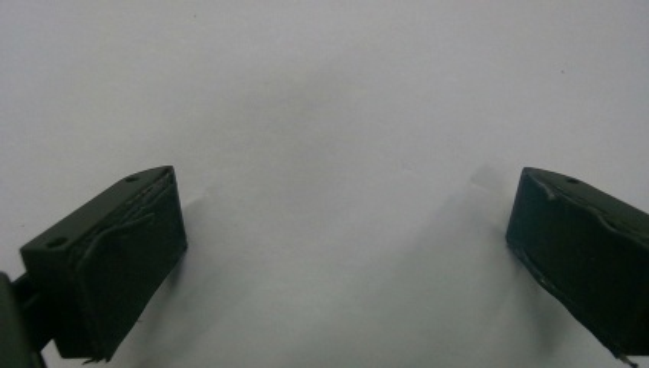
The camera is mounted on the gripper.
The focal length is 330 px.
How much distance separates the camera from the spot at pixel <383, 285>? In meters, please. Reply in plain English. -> The depth of the spot at pixel <383, 285> is 0.094 m.
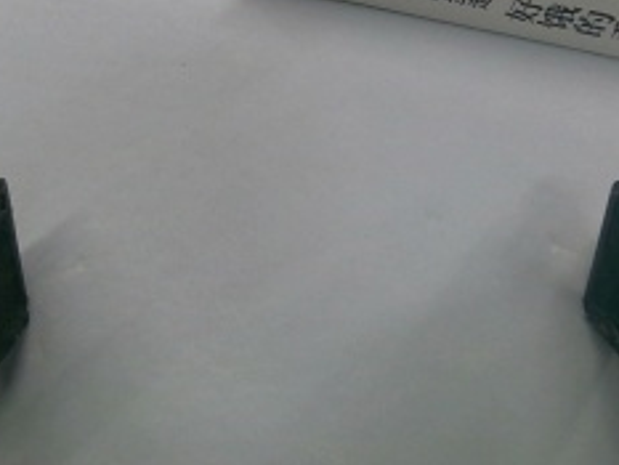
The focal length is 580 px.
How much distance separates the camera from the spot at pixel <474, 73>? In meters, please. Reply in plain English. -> The depth of the spot at pixel <474, 73> is 0.119 m.
